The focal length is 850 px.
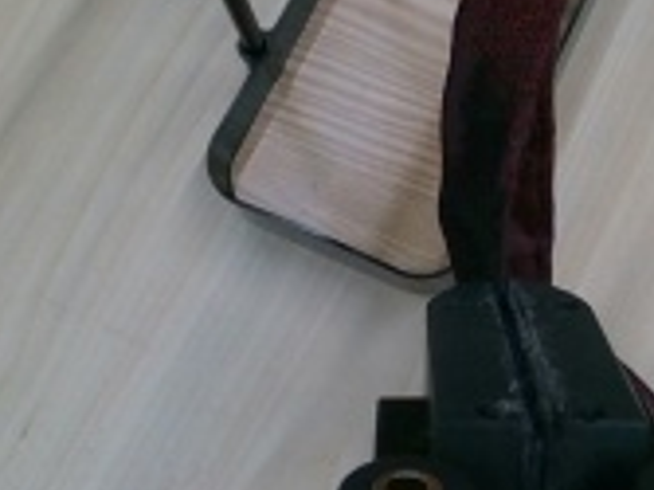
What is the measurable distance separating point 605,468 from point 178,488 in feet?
0.815

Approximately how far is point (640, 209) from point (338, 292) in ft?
0.375

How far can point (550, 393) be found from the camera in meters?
0.084

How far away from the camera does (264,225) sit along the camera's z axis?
32.4 cm

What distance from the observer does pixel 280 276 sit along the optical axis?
0.319 metres

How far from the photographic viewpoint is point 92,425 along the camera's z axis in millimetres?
316

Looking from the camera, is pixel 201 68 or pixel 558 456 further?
pixel 201 68

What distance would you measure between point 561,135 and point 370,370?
11.3cm

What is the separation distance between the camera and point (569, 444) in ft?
0.254

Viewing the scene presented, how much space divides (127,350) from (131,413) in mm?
23

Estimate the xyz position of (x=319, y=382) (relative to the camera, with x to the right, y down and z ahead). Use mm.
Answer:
(-2, 49, 305)

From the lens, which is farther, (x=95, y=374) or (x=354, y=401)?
(x=95, y=374)

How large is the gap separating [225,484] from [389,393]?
0.066 meters

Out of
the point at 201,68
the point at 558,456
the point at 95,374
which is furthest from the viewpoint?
the point at 201,68

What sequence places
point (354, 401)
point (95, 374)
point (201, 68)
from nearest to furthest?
point (354, 401), point (95, 374), point (201, 68)

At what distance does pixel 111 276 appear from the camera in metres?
0.331

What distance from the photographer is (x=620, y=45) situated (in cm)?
32.0

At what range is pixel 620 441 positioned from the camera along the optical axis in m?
0.077

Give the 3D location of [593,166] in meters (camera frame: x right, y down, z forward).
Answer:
(0.099, -0.029, 0.309)

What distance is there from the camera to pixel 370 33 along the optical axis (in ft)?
1.081

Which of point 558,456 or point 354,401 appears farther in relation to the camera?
point 354,401

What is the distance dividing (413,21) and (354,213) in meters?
0.079

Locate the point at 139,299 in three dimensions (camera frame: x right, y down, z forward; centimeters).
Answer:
(-6.9, 2.1, 32.6)
